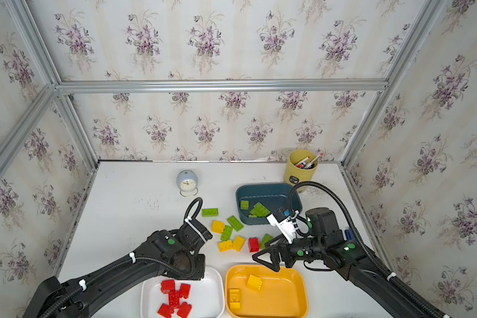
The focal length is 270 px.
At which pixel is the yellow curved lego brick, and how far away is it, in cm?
(235, 291), 84.5 cm
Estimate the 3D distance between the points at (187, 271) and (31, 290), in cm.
54.1
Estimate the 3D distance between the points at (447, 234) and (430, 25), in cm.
63.8
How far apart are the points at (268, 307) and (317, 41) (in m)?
0.898
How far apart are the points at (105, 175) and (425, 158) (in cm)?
120.9
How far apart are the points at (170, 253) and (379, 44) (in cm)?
97.1
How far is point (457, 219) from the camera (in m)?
0.746
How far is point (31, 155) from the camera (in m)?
0.859
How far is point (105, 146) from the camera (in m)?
1.219
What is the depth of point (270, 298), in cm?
84.4
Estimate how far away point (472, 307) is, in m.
0.703
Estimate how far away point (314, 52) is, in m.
0.944
